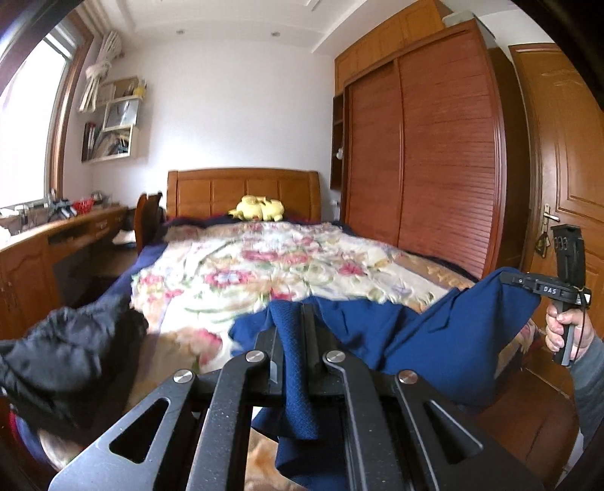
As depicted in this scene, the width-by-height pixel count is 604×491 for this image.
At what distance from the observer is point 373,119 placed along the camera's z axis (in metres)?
1.442

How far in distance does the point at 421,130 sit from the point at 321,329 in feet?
4.521

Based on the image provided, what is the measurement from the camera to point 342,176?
1.868 metres

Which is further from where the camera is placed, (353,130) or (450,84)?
(353,130)

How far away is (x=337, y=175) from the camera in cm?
213.0

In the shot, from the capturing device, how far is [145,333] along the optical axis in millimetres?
419

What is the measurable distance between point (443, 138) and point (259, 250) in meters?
1.165

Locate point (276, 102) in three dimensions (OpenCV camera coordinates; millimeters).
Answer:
(-189, -1437, 1872)

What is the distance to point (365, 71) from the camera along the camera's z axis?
52.90 inches

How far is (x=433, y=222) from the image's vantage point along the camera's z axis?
1067 millimetres

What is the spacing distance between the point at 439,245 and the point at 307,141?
160.5cm

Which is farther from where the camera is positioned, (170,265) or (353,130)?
(353,130)

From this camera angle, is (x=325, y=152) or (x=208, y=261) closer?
(x=208, y=261)

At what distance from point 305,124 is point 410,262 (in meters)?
1.732

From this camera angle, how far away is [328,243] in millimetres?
1408

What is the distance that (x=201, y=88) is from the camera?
1600mm

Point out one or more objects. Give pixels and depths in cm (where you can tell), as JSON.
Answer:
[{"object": "floral quilt", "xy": [264, 264], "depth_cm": 101.8}, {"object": "black garment", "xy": [64, 351]}, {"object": "navy garment", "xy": [446, 325]}]

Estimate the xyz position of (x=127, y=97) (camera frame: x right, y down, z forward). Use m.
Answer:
(-1.419, -1.313, 1.222)
